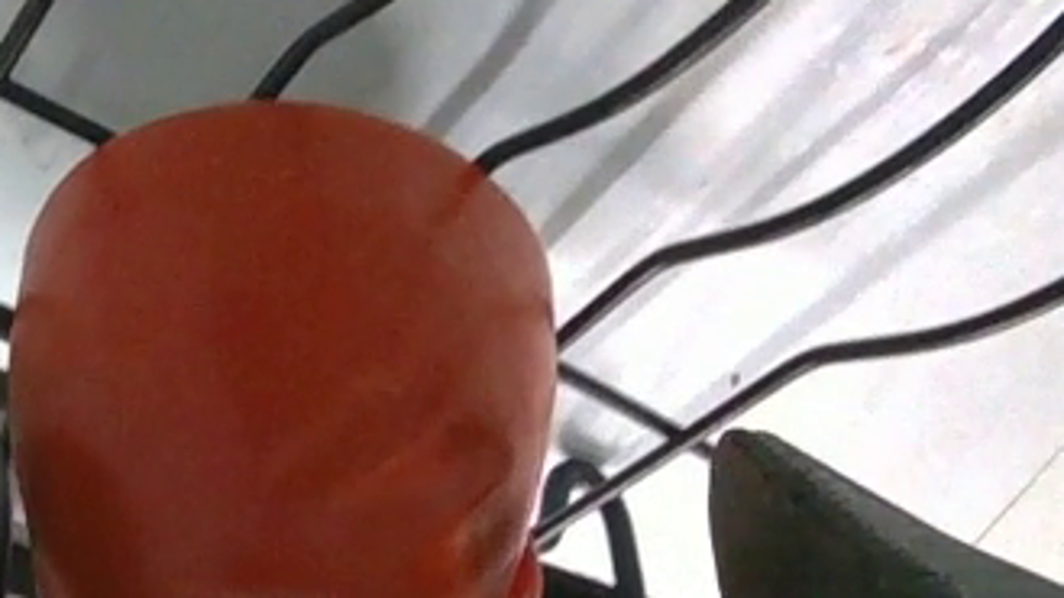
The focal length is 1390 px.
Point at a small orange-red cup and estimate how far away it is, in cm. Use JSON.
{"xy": [286, 344], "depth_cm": 13.4}
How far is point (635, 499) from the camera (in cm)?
24.7
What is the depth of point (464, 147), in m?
0.187
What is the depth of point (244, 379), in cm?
13.3
